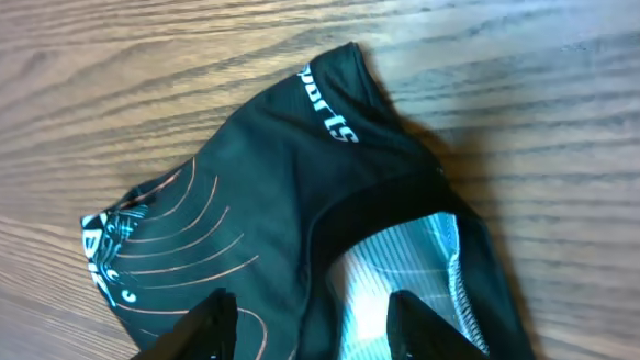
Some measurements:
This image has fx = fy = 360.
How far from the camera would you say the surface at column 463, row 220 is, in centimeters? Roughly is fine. About 14 cm.
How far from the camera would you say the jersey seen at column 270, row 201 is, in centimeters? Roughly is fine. About 17 cm.
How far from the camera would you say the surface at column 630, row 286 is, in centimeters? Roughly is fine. About 13 cm.
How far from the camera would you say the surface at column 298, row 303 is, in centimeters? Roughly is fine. About 18 cm.
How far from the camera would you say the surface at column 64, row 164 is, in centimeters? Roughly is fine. About 23 cm.
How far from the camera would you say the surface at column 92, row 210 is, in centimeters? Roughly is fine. About 23 cm.
